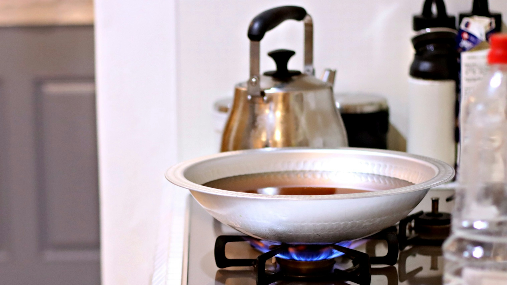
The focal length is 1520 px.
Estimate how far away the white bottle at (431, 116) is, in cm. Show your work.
Edges: (432, 80), (430, 157)
Actual span ≈ 11.6 cm
Apparent span = √((432 − 430)² + (157 − 80)²) = 77 px
Distance = focal length × actual span / apparent span = 1520 × 11.6 / 77 = 229.0 cm
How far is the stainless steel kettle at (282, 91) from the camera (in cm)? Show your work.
Edges: (283, 6), (283, 147)
Actual span ≈ 19.6 cm
Apparent span = 147 − 6 = 141 px
Distance = focal length × actual span / apparent span = 1520 × 19.6 / 141 = 211.3 cm
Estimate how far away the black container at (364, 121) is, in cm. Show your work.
Edges: (361, 93), (361, 147)
Actual span ≈ 8.1 cm
Apparent span = 147 − 93 = 54 px
Distance = focal length × actual span / apparent span = 1520 × 8.1 / 54 = 228.0 cm
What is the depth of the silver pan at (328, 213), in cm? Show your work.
Edges: (164, 175), (453, 175)
Actual span ≈ 34.9 cm
Apparent span = 453 − 164 = 289 px
Distance = focal length × actual span / apparent span = 1520 × 34.9 / 289 = 183.6 cm
